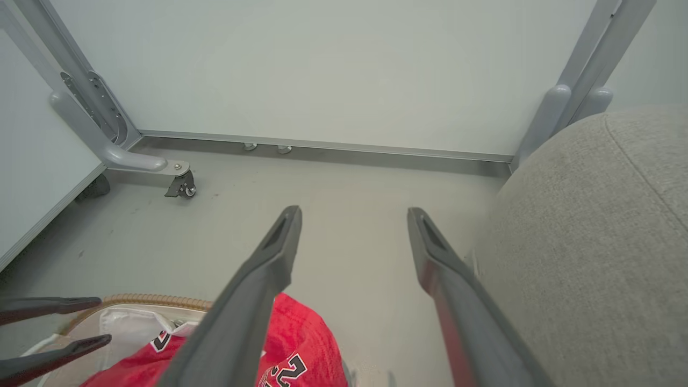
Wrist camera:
Operator: From where the camera is, is the spot at pixel [149, 302] the more distant one compared to the spot at pixel [600, 263]?
A: No
B: Yes
Robot: B: Yes
Operator: Estimate depth: the spot at pixel [227, 345].
A: 2.2 inches
B: 3.2 inches
C: 1.6 inches
Robot: A: 2.2 inches
Operator: How far back from the lens is the spot at pixel [304, 292]?
A: 30.4 inches
B: 10.6 inches
C: 18.0 inches
Robot: C: 18.0 inches
Operator: What is the depth value of the spot at pixel [258, 150]?
A: 19.9 inches
B: 9.4 inches
C: 29.1 inches
D: 13.7 inches
Robot: C: 29.1 inches
Operator: Kindly provide the distance between the spot at pixel [600, 263] and the spot at pixel [186, 220].
A: 5.8 inches
B: 12.3 inches
C: 26.1 inches
D: 2.8 inches
Robot: C: 26.1 inches
Operator: distance from camera to the spot at pixel [186, 220]?
A: 91.1 inches
B: 22.9 inches
C: 181.9 inches
D: 45.6 inches
Robot: B: 22.9 inches
Operator: Check whether the distance from the camera to the spot at pixel [218, 328] is below 4 inches.
A: No
B: Yes
Robot: B: Yes
